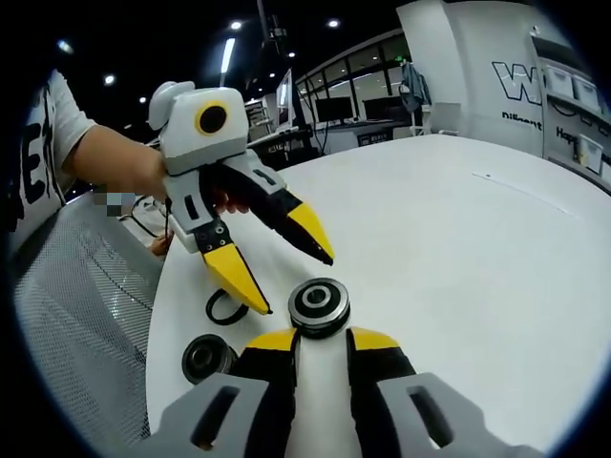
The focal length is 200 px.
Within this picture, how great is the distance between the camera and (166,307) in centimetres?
17.2

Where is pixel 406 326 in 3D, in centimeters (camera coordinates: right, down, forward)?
(6.1, 6.1, 11.3)

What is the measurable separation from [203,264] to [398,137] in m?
2.247

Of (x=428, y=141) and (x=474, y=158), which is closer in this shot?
(x=474, y=158)

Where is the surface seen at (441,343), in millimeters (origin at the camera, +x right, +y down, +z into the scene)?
(79, 68, 94)

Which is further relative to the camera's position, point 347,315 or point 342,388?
point 347,315

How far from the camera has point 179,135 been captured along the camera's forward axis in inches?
4.35

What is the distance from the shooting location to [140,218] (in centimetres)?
63.8

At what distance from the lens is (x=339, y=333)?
0.404 feet

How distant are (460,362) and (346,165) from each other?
1.561 ft

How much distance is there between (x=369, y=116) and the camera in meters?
2.592

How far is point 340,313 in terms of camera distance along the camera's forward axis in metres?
0.120

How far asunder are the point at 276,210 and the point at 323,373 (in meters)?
0.119

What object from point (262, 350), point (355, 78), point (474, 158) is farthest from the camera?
point (355, 78)

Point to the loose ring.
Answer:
(224,307)

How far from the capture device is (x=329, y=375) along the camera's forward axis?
98mm

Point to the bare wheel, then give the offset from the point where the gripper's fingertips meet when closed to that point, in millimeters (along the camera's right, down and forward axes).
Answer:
(208, 358), offset (-72, 18, -26)

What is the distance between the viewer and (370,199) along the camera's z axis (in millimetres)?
289

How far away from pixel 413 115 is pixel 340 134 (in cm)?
87.0
